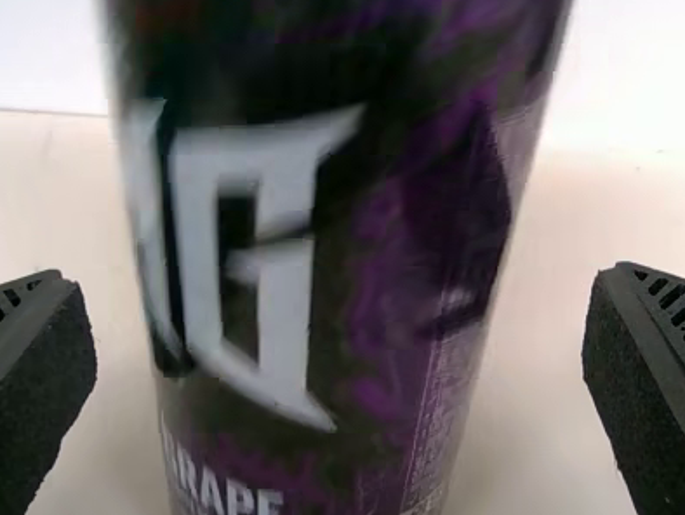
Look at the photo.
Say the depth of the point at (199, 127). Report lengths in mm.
66
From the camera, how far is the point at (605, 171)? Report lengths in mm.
265
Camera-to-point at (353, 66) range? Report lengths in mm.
60
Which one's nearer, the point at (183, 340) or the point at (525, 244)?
point at (183, 340)
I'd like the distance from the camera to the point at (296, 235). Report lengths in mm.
72
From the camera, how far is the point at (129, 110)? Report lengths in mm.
73
